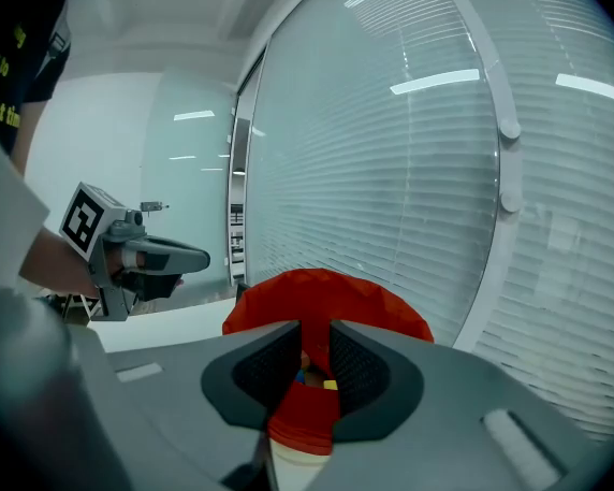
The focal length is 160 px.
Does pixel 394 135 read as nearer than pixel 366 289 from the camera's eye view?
No

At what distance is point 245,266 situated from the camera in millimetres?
1079

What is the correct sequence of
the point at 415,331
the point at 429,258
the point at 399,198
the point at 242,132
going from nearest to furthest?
1. the point at 415,331
2. the point at 429,258
3. the point at 399,198
4. the point at 242,132

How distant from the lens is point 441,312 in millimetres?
207

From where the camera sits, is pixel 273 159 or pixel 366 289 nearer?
pixel 366 289

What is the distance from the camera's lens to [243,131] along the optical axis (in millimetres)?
1629

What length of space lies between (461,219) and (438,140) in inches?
5.26

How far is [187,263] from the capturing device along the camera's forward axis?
0.175 metres

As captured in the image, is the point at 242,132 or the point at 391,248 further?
the point at 242,132

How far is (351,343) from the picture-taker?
8.1 centimetres

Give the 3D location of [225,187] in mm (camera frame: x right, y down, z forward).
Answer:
(-900, -634, 1639)

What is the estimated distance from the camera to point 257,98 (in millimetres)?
784

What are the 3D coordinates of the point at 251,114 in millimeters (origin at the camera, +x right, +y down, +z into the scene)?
(-365, -830, 838)

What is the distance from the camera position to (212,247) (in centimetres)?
171.2

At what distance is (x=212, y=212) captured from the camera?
5.328 feet

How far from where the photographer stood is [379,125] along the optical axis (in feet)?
0.861

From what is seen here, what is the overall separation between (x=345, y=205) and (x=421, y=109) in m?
0.251

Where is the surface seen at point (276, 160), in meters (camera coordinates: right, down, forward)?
(-0.130, -0.349, 0.618)

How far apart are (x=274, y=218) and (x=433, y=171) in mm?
579

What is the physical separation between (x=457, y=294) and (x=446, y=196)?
0.512ft

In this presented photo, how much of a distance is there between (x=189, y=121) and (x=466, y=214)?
214.5cm

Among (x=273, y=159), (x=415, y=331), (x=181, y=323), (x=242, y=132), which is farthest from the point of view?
(x=242, y=132)

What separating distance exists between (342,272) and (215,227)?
5.684 feet
